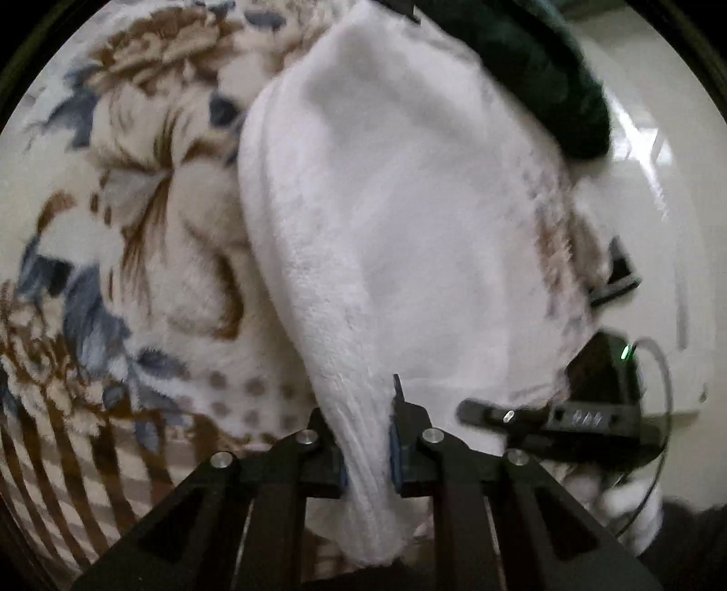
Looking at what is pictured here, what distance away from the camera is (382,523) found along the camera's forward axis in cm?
7.5

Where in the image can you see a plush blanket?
[114,237]

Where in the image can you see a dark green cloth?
[541, 68]

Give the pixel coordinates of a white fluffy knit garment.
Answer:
(400, 218)
